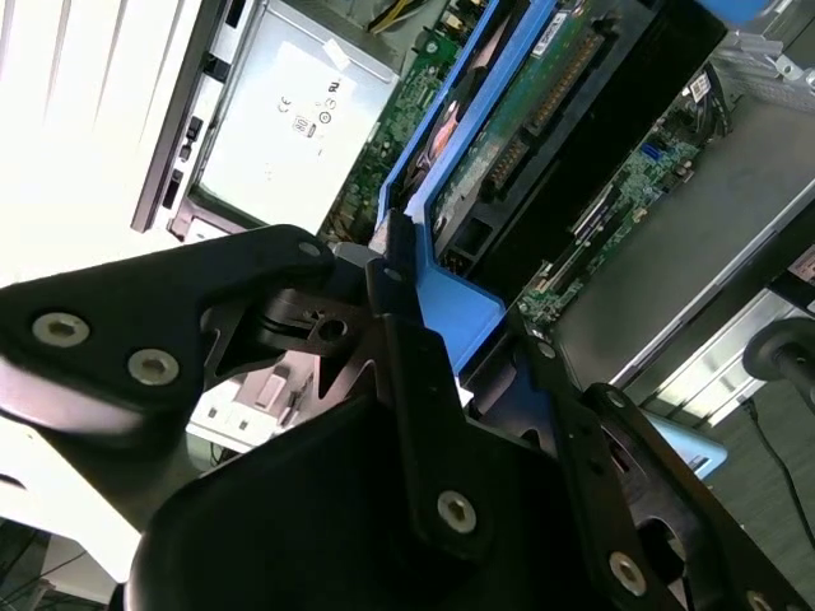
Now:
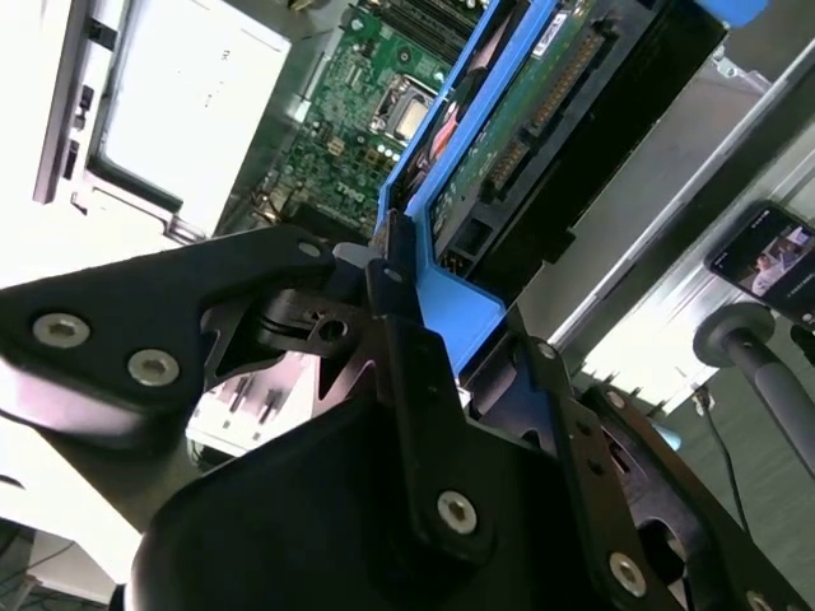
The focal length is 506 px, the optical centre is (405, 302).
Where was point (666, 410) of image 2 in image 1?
[712, 422]
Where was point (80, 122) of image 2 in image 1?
[186, 153]
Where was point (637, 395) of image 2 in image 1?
[683, 407]
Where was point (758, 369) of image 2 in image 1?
[812, 385]
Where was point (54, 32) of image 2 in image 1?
[171, 66]
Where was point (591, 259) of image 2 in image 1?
[666, 280]
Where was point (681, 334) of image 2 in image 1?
[731, 348]
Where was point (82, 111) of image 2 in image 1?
[188, 141]
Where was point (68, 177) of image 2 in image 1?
[168, 206]
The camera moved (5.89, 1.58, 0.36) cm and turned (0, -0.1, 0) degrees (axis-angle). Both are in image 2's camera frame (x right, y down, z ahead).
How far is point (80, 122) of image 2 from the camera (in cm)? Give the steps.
Same point in image 1: (186, 153)
Lens distortion: small
Without the rotation = (186, 153) rotated by (0, 0.1, 0) degrees = (187, 153)
Disparity in x = 187 - 80 = 107 px
Pixels from centre = 187 - 405 = -218 px
Depth = (focal length * move right - pixels from centre * move ahead) / disparity = (506 * 5.89 - (-218) * 0.36) / 107 = (2980.34 - (-78.48)) / 107 = 3058.82 / 107 = 28.6 cm
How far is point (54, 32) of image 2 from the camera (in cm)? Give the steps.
Same point in image 1: (171, 66)
Lens distortion: small
Without the rotation = (171, 66) rotated by (0, 0.1, 0) degrees = (172, 66)
Disparity in x = 172 - 54 = 118 px
Pixels from centre = 172 - 405 = -233 px
Depth = (focal length * move right - pixels from centre * move ahead) / disparity = (506 * 5.89 - (-233) * 0.36) / 118 = (2980.34 - (-83.88)) / 118 = 3064.22 / 118 = 26.0 cm
